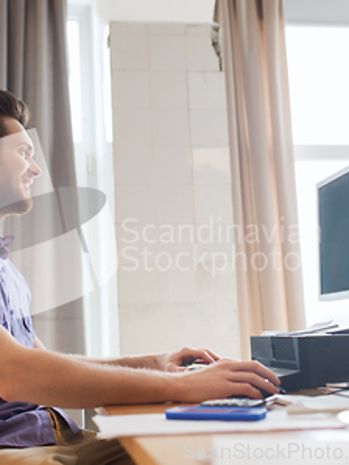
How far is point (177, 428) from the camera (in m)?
0.660
